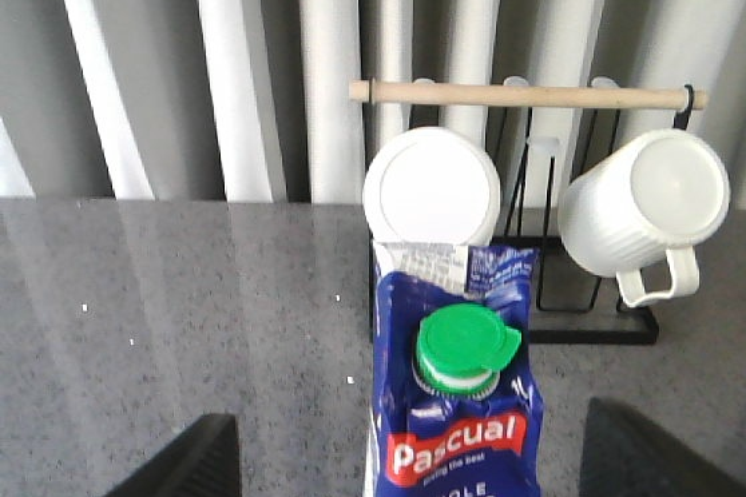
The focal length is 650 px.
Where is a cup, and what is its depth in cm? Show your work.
Position in the image: (651, 199)
Edge pixels: (586, 269), (726, 172)
Apparent size = sqrt((726 - 586)^2 + (269 - 172)^2) = 170 px
Real size: about 11.2 cm
Depth = focal length * real size / apparent size = 650 * 11.2 / 170 = 42.8 cm
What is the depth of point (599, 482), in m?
0.104
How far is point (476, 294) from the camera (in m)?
0.243
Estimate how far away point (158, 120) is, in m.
0.593
